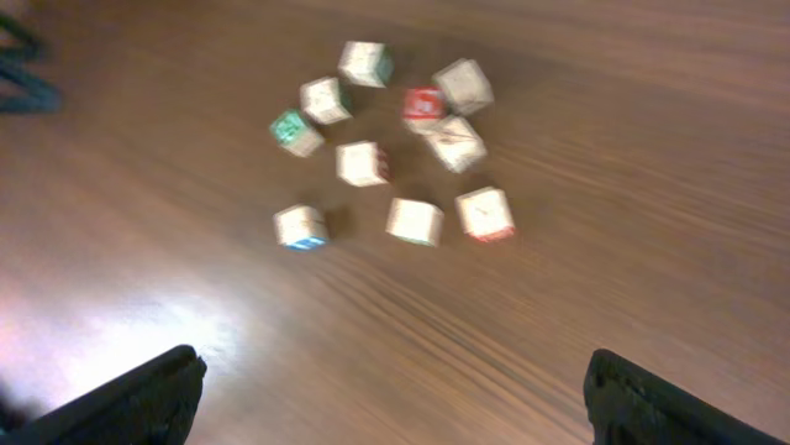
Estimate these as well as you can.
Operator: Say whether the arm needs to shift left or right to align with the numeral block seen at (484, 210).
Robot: right
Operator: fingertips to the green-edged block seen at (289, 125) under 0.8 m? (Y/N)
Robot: Y
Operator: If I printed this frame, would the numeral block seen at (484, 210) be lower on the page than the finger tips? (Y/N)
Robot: N
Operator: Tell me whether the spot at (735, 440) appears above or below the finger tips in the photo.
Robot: below
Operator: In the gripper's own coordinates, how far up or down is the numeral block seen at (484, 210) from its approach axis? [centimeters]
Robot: down: 4.9 cm
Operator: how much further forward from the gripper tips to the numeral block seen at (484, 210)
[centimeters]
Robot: 21.2 cm
